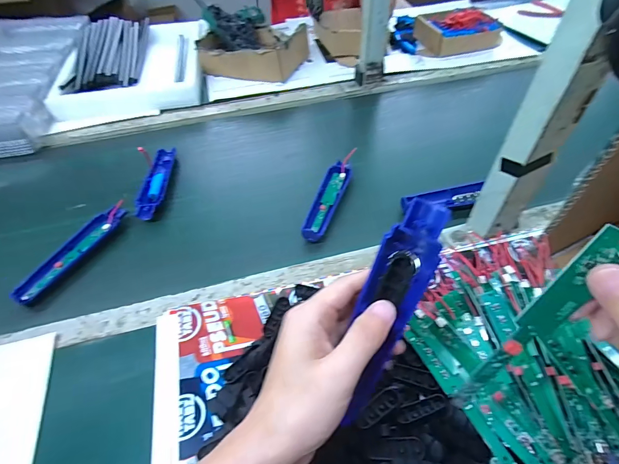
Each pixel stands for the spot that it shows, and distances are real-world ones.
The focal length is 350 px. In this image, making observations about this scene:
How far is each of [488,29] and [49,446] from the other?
1.099 meters

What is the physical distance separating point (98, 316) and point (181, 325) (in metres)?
0.119

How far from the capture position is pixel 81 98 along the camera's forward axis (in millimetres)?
721

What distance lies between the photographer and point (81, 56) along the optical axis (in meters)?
0.797

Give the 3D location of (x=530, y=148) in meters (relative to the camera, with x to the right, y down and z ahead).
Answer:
(0.231, -0.088, 0.370)

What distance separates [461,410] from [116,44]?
1.002 metres

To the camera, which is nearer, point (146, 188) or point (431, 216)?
point (431, 216)

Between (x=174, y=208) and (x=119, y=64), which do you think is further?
(x=119, y=64)

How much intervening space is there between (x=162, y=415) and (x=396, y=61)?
86.0cm

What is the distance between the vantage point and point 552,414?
0.989 feet

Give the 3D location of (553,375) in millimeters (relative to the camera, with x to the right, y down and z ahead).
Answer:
(209, 123, 304)

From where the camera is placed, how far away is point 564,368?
0.996 ft

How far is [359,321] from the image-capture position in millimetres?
234

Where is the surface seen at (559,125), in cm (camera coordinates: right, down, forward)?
(24.7, -10.5, 34.9)

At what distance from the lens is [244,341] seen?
1.281 feet

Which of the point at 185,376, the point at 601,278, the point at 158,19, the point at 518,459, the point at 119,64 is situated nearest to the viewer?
the point at 601,278

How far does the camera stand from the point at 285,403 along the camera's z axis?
21.0 centimetres

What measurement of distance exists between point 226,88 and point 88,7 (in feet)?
5.308

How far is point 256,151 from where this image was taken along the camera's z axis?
0.708 m

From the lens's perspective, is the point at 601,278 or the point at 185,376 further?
the point at 185,376

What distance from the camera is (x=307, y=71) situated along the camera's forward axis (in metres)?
0.830

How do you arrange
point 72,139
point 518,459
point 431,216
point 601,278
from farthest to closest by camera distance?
point 72,139 → point 518,459 → point 431,216 → point 601,278

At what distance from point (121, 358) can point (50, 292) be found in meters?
0.158
